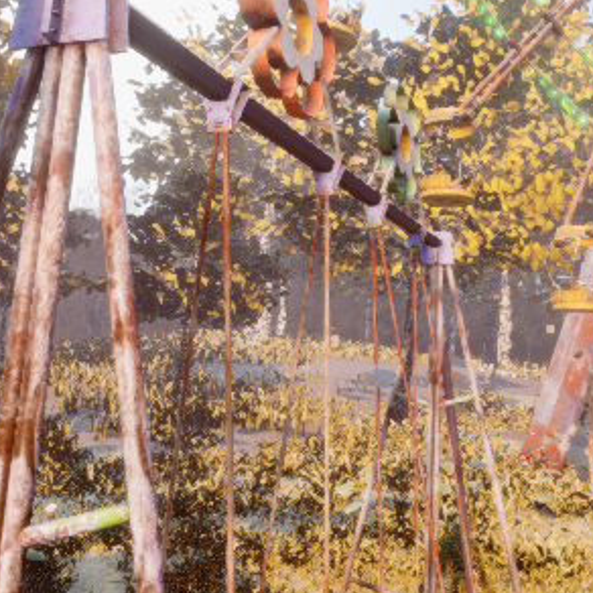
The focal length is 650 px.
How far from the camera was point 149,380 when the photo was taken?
38.2 metres

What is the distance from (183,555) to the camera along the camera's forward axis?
15.7 meters

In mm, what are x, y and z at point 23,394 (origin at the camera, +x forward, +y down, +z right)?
(2427, 310, -868)

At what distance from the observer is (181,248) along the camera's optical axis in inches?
1354

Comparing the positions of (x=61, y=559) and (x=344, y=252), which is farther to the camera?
(x=344, y=252)

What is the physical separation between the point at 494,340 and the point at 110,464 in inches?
1617

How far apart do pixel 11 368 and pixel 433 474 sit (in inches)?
242

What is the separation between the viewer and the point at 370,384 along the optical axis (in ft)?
140

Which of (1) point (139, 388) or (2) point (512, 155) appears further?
(2) point (512, 155)

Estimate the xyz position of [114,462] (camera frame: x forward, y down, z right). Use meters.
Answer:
(23.34, 5.23, -5.56)

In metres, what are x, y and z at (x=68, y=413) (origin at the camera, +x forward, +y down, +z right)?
(32.69, 5.06, -9.82)

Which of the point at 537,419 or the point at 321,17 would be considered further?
the point at 537,419

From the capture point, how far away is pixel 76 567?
49.6 ft

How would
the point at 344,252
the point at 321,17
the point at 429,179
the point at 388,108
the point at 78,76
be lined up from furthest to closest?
the point at 344,252, the point at 429,179, the point at 388,108, the point at 321,17, the point at 78,76

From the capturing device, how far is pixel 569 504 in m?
17.5

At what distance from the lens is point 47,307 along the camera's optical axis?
2.45 meters

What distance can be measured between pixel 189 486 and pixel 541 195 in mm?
19469

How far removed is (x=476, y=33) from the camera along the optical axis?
93.6 feet

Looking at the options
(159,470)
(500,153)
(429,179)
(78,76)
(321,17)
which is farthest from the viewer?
(500,153)

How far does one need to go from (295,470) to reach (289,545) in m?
6.76

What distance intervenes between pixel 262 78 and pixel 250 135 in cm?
5802

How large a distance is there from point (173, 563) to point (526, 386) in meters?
39.2

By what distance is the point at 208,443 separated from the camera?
27404 millimetres
